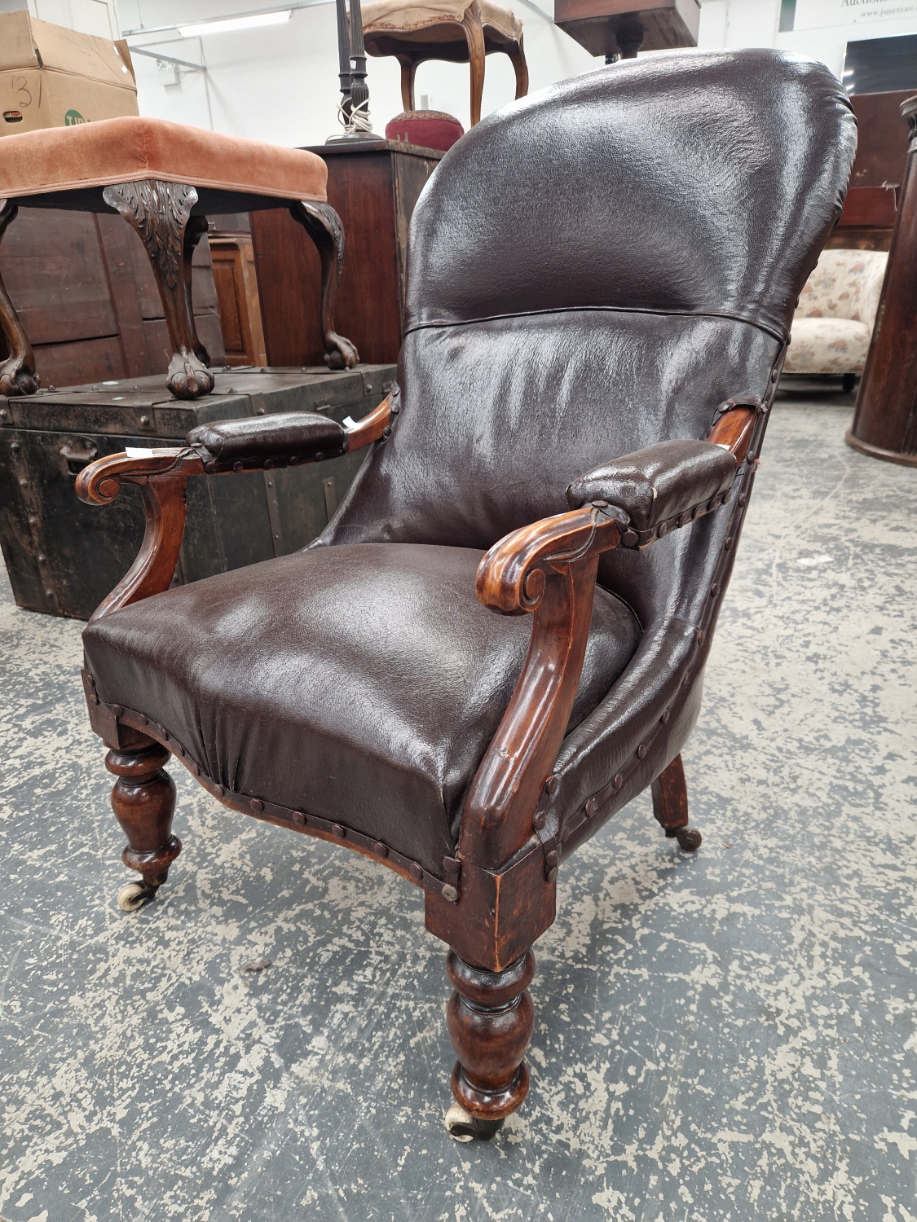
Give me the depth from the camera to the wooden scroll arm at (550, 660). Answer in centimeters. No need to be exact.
about 90 cm
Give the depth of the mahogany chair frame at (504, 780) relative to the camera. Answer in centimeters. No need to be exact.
about 88 cm
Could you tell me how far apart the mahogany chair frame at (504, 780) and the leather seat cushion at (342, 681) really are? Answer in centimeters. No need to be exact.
about 21 cm
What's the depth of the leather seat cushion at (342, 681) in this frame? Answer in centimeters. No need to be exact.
about 100 cm
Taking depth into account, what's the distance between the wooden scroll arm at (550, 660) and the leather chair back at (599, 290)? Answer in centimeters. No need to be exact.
about 65 cm
